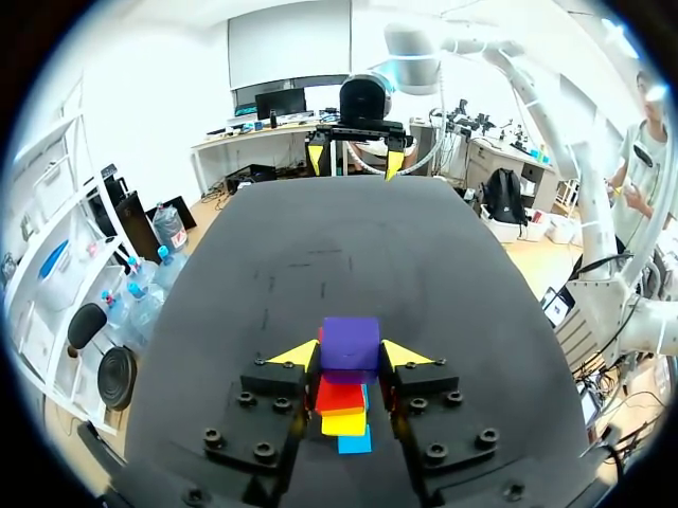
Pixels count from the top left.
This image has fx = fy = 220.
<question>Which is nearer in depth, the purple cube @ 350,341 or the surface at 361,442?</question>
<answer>The purple cube @ 350,341.</answer>
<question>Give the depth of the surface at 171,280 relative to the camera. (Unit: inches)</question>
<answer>Roughly 34.7 in.</answer>
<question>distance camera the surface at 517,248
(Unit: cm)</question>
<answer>Roughly 161.4 cm.</answer>
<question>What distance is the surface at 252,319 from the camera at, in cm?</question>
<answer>Roughly 29.4 cm.</answer>
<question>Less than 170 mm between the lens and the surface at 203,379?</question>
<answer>No.</answer>
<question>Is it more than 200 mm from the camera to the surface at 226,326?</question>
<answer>Yes.</answer>
